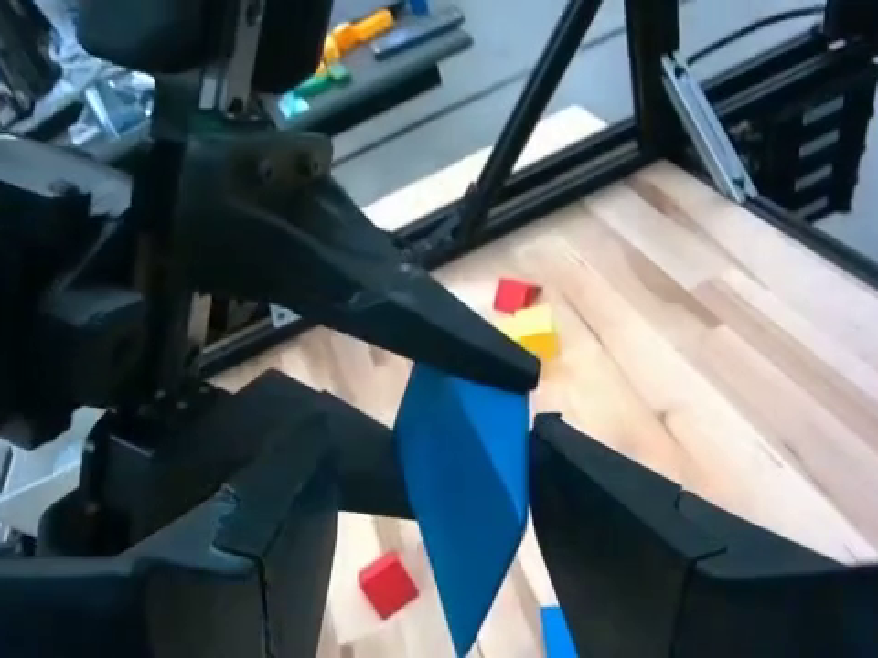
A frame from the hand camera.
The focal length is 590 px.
If the blue block seen at <461, 421> and the red block seen at <385, 578> swapped places, would the blue block seen at <461, 421> look smaller to the camera afterward?
=> Yes.
To bring the camera into contact with one of the yellow block seen at <527, 326> or the blue block seen at <461, 421>, which needs less travel?
=> The blue block.
If the image is revealed gradually from the bottom up, which of the red block seen at <385, 578> or the yellow block seen at <527, 326> appears first?
=> The red block.
Sweeping a sheet leftward across the whole view, which ends up covered last: the yellow block seen at <527, 326> or the red block seen at <385, 578>?
=> The red block.
Scanning this photo from top to bottom, which of the yellow block seen at <527, 326> or the red block seen at <385, 578> do you reach last?
=> The red block.
If a reach ended at the red block seen at <385, 578> instead of the yellow block seen at <527, 326>, which way must the arm go to fix it, right or left?
=> Right.
